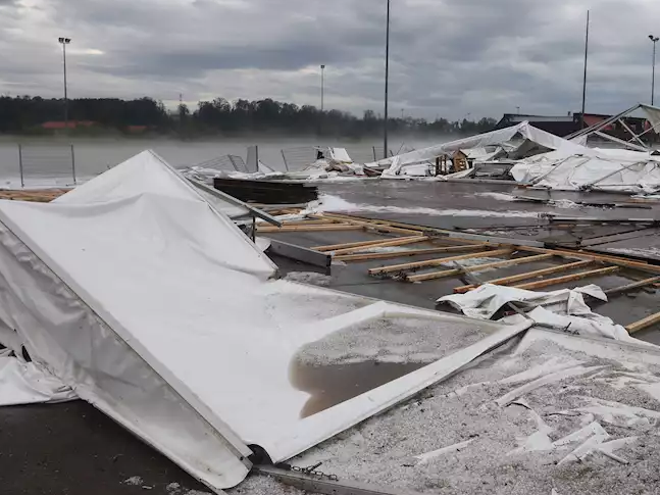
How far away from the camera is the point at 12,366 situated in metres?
5.94

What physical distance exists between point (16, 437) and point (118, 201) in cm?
345

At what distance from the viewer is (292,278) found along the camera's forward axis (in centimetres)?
987

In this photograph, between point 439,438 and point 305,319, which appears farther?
point 305,319

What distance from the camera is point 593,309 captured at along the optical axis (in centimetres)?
798

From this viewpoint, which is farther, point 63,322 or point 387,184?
point 387,184

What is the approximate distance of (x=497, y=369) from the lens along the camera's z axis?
5.77 meters

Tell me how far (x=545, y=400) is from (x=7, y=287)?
187 inches

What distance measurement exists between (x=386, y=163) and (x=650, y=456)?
3578 cm

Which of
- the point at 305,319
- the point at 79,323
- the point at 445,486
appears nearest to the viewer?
the point at 445,486

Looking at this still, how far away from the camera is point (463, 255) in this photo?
38.3ft

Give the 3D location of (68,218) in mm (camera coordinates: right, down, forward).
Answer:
(-2515, -294, 7256)

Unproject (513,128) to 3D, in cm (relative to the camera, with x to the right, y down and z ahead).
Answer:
(1071, -695, 3850)

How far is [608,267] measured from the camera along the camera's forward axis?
10195 mm

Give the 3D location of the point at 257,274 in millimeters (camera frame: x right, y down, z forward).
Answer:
(-801, 302, 8255)

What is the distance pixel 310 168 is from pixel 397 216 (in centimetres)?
2278

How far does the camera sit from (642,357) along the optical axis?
5767 mm

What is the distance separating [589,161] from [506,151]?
8.79m

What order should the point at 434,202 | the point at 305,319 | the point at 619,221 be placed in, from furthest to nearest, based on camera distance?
1. the point at 434,202
2. the point at 619,221
3. the point at 305,319

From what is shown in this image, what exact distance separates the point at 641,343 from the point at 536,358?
106 cm

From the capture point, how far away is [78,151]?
3306 centimetres

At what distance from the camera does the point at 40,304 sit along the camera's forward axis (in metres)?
6.12

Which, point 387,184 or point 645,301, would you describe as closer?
point 645,301
